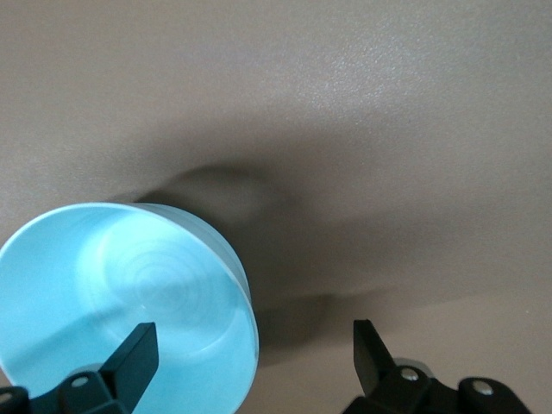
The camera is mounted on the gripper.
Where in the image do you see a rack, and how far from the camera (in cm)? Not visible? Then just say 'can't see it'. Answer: can't see it
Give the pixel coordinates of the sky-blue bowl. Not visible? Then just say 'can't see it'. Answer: (130,285)
